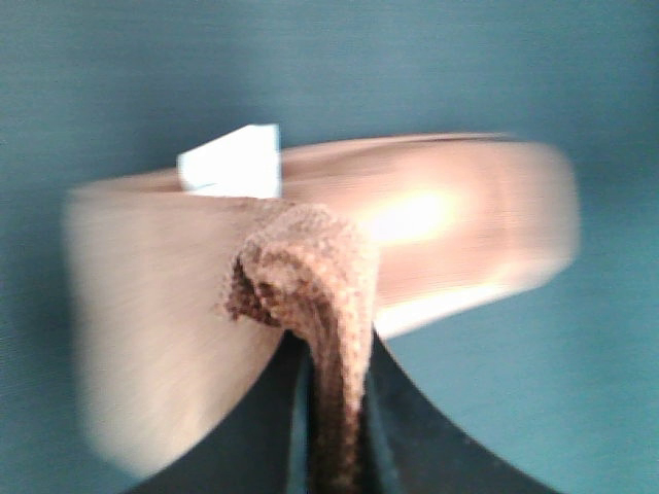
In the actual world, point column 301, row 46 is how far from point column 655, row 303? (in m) 0.276 metres
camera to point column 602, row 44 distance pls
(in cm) Depth: 31.8 centimetres.
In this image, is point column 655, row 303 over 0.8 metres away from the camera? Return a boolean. False
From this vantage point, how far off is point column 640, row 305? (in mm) 325 millimetres, roughly.
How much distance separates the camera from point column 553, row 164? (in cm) That's 29.9 centimetres.
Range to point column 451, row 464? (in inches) Looks like 2.6 inches.
